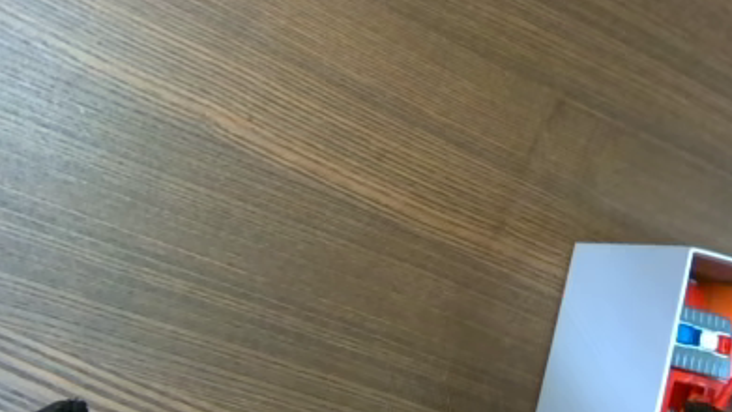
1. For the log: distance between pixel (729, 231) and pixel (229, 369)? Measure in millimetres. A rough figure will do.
297 mm
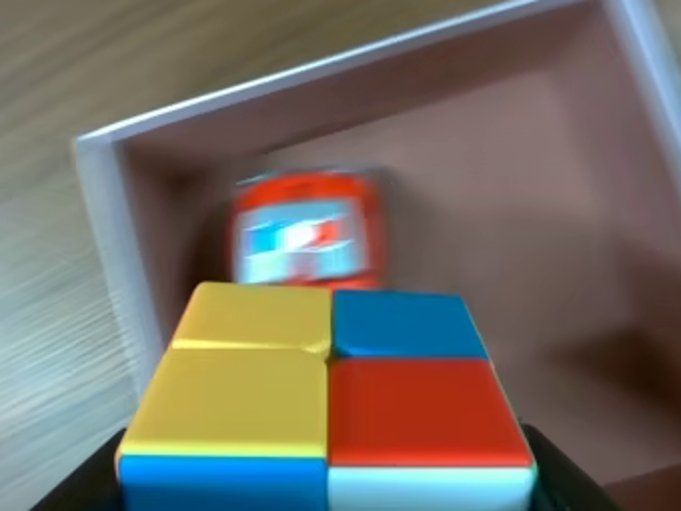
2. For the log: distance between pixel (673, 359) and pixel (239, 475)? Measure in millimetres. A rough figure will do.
268 mm
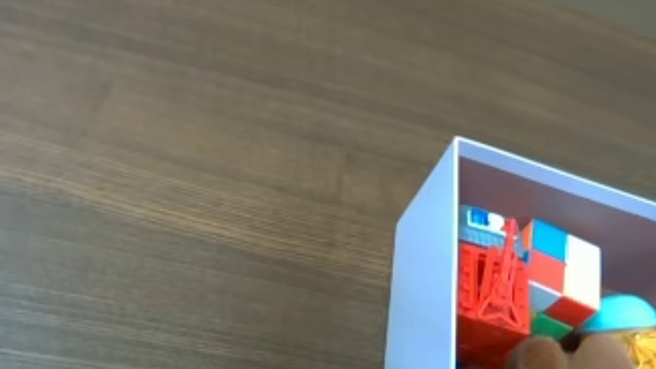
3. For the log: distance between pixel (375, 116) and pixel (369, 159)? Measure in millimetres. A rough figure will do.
44 mm
